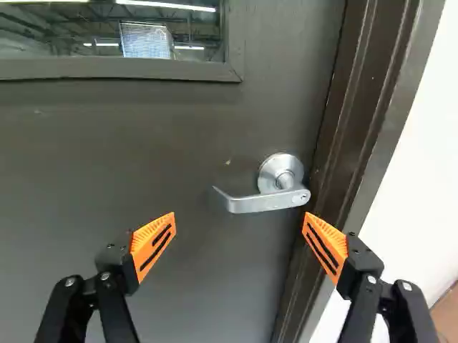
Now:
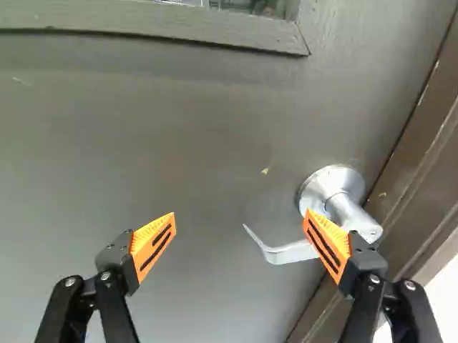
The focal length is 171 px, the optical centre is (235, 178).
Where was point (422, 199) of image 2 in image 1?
[337, 170]
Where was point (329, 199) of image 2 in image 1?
[278, 177]
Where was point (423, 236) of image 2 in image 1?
[342, 197]
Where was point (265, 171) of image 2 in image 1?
[227, 163]
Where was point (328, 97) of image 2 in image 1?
[262, 107]
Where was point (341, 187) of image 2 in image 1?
[285, 169]
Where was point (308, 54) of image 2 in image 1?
[241, 81]
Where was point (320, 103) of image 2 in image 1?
[257, 111]
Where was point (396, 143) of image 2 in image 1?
[319, 134]
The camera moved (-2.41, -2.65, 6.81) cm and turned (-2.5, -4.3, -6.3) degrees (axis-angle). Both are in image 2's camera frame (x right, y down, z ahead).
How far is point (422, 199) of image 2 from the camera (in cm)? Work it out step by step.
Same point in image 1: (337, 170)
Lens distortion: too large to triangulate
Depth ~ 17.5 cm
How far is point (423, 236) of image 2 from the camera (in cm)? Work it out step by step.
Same point in image 1: (342, 197)
Lens distortion: too large to triangulate
Depth ~ 17.6 cm
